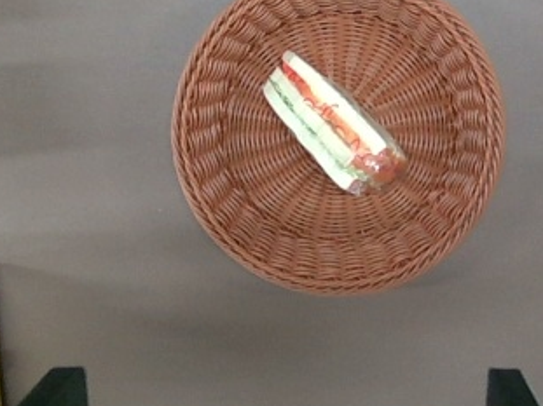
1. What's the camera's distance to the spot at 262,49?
58.6 cm.
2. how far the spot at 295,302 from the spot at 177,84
23.2 cm.
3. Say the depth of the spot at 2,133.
64.5 cm.
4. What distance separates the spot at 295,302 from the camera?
65.5 cm.
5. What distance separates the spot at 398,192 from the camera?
60.9 cm.
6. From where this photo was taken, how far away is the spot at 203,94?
57.0 cm.
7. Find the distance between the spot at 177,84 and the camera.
60.8 cm.
